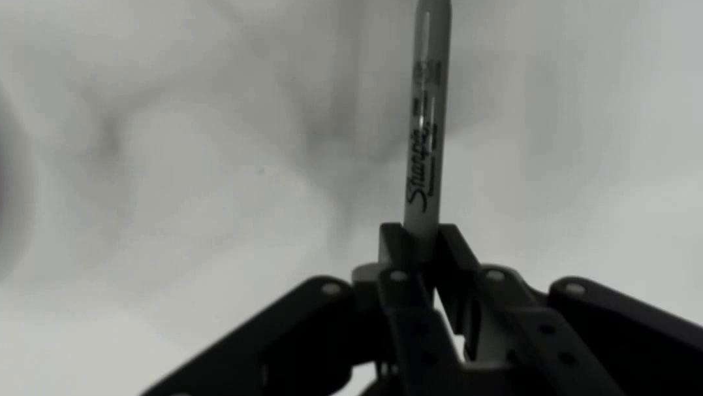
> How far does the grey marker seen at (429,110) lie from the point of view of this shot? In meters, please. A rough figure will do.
0.15
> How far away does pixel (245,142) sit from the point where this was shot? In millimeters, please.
231
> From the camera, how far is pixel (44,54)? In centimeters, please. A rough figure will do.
21
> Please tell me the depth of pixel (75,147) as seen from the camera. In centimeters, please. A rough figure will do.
23
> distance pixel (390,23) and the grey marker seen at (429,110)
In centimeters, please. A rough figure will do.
7
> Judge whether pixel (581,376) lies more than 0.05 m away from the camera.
yes
